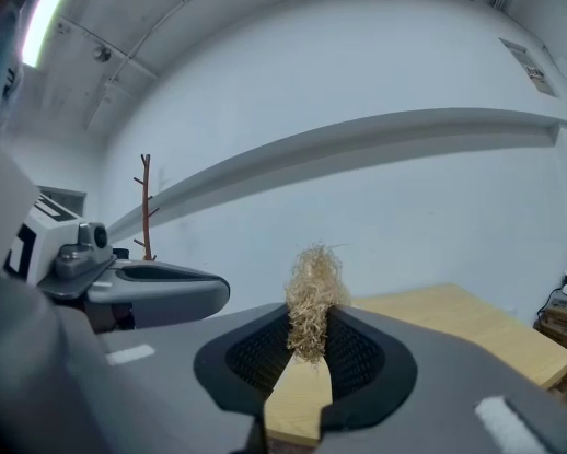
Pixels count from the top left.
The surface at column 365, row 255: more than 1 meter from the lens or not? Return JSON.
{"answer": false}
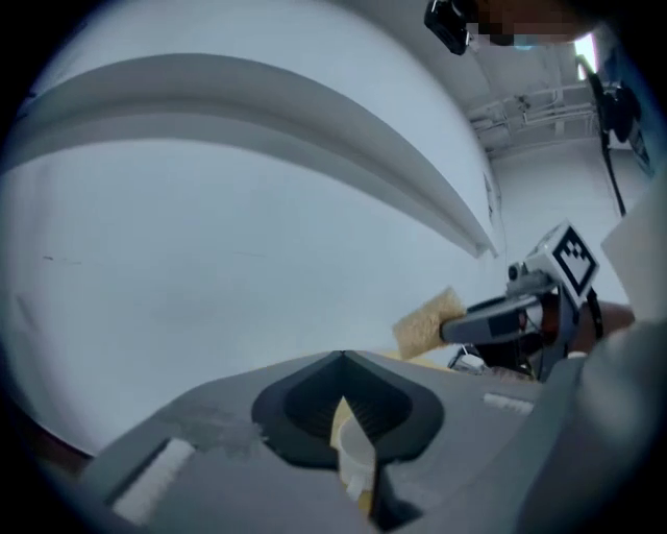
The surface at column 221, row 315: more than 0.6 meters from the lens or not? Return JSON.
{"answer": false}
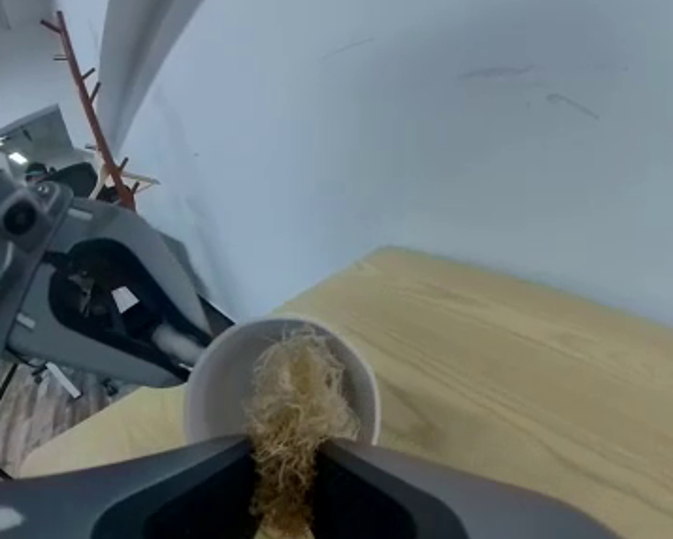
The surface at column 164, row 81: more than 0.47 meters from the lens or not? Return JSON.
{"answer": true}
